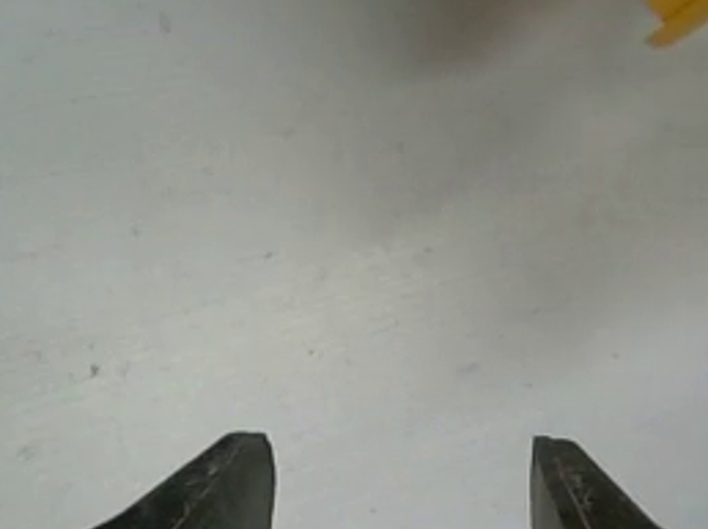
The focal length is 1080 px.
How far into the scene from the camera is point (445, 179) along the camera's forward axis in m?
0.39

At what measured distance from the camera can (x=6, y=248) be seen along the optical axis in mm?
333

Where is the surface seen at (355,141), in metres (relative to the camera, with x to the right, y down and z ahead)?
(0.001, -0.043, 0.381)

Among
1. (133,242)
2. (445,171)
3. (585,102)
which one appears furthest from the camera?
(585,102)

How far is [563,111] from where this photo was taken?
414mm

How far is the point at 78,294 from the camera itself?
1.102 ft

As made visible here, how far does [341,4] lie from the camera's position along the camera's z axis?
392mm

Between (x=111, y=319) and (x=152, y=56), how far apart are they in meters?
0.09

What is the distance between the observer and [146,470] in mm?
330

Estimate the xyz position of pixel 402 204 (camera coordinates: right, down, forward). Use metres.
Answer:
(0.017, -0.021, 0.380)

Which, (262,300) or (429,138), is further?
(429,138)

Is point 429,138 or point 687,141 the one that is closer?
point 429,138

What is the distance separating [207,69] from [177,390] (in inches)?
4.26

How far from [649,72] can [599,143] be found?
42 mm

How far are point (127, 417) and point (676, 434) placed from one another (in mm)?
201

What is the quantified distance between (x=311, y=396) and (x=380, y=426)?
0.084 feet

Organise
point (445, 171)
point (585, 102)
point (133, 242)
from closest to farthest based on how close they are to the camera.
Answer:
1. point (133, 242)
2. point (445, 171)
3. point (585, 102)

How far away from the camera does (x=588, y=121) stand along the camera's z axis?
16.40 inches

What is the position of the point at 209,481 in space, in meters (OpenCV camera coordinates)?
(-0.016, 0.025, 0.122)

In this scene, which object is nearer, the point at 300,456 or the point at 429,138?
the point at 300,456

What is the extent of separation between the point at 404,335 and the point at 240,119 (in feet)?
0.30

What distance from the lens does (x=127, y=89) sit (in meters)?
0.36

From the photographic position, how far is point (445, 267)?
381 millimetres
